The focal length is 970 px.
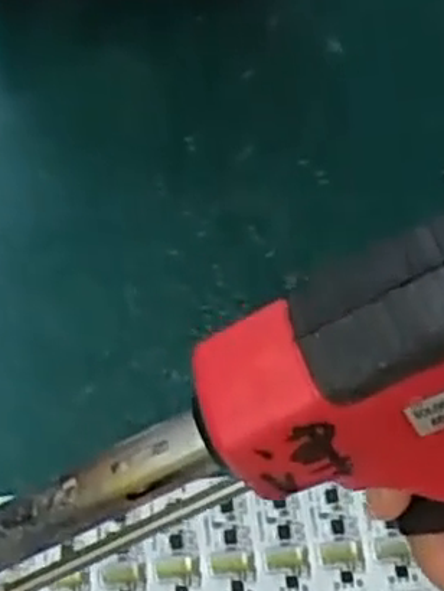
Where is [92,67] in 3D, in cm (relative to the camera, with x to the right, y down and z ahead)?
(-5.9, -10.2, 45.6)

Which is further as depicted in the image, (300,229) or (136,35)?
(136,35)

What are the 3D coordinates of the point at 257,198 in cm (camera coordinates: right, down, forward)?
(1.4, -3.9, 41.4)

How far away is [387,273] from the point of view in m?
0.173

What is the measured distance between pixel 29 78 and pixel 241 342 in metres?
0.303

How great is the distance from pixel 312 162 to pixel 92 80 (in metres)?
0.106

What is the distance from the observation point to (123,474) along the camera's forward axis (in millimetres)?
186

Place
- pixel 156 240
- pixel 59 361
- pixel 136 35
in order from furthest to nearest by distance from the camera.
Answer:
pixel 136 35 > pixel 156 240 > pixel 59 361

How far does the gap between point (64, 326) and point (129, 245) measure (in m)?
0.046

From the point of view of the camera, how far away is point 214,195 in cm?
41.5

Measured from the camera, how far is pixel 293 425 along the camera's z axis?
0.169 m

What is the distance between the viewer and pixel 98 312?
373 mm

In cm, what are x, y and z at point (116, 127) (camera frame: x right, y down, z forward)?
(-4.6, -7.1, 43.0)

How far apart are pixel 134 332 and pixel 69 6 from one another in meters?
0.189

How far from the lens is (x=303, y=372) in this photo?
0.554ft

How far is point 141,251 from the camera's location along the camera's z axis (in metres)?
0.393

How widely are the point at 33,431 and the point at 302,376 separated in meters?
0.193

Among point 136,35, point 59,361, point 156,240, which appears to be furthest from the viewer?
point 136,35

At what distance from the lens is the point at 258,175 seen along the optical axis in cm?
42.2

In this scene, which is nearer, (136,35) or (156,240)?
(156,240)

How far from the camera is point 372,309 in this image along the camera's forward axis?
0.557ft

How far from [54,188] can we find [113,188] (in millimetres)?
25
